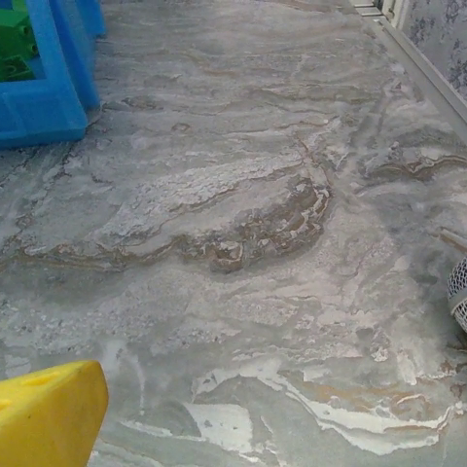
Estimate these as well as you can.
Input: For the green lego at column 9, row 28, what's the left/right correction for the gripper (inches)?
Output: Left by 10.1in
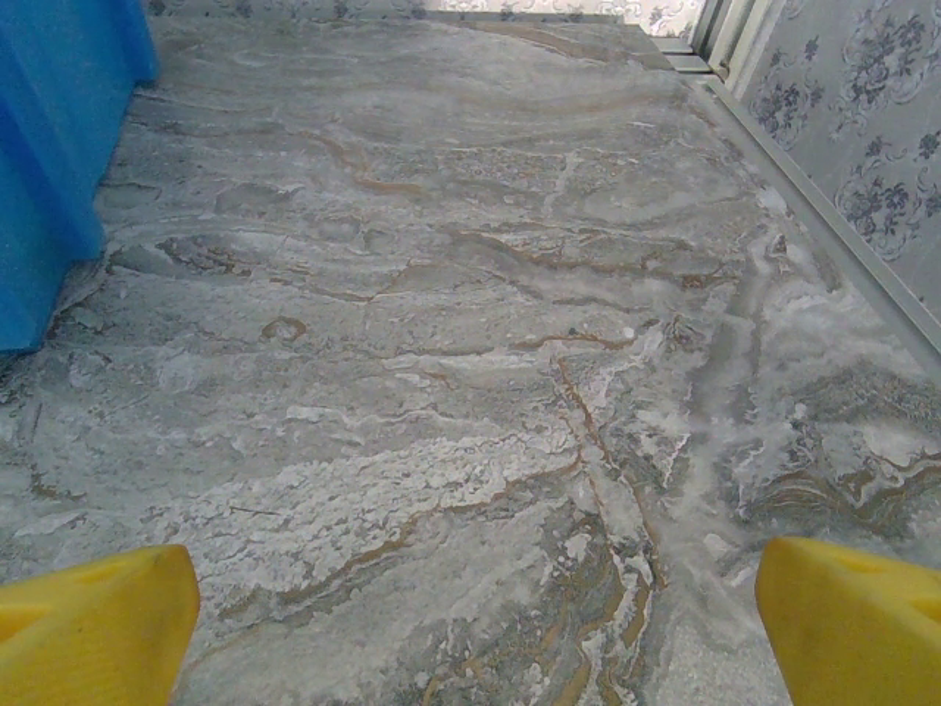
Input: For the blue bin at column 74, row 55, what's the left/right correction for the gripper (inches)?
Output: Left by 6.1in
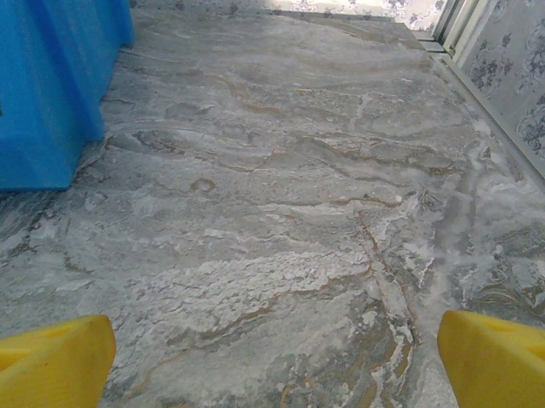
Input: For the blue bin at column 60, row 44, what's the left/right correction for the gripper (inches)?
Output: Left by 4.2in
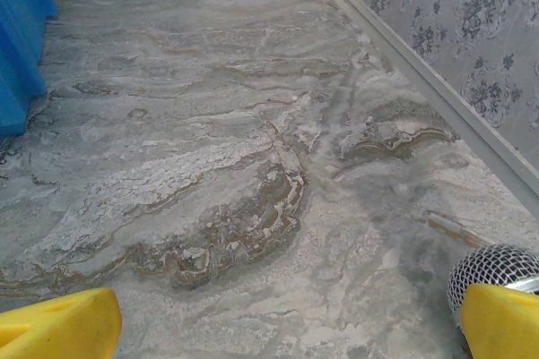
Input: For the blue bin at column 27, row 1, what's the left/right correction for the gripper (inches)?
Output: Left by 9.0in
